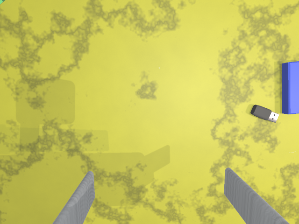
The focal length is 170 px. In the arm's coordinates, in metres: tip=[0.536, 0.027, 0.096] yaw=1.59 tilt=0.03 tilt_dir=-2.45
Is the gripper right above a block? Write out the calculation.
Block: at (290, 88)
Where the gripper would land: (155, 144)
Offset right in the picture ≈ 0.167 m
Offset up in the picture ≈ 0.071 m
Picture right, in the arm's axes = (cos(yaw), sin(yaw)) = (cos(1.59), sin(1.59)) = (-0.019, 1.000)
Picture up, in the arm's axes = (-sin(yaw), cos(yaw)) = (-1.000, -0.019)
Move = offset right × picture right + offset up × picture up = 0.167 × (-0.019, 1.000) + 0.071 × (-1.000, -0.019) = (-0.074, 0.166) m
Target = tip + move = (0.536, 0.027) + (-0.074, 0.166) = (0.462, 0.193) m
Length of the move = √((-0.074)² + 0.166²) = 0.182 m
Lined up (within 0.02 m)? 0.182 ≥ 0.02, so no
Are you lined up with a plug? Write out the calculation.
Plug: at (264, 113)
Where the gripper would land: (155, 144)
Offset right in the picture ≈ 0.141 m
Offset up in the picture ≈ 0.039 m
Picture right, in the arm's axes = (cos(yaw), sin(yaw)) = (cos(1.59), sin(1.59)) = (-0.019, 1.000)
Picture up, in the arm's axes = (-sin(yaw), cos(yaw)) = (-1.000, -0.019)
Move = offset right × picture right + offset up × picture up = 0.141 × (-0.019, 1.000) + 0.039 × (-1.000, -0.019) = (-0.042, 0.140) m
Target = tip + move = (0.536, 0.027) + (-0.042, 0.140) = (0.494, 0.167) m
Length of the move = √((-0.042)² + 0.140²) = 0.146 m
Lined up (within 0.02 m)? 0.146 ≥ 0.02, so no
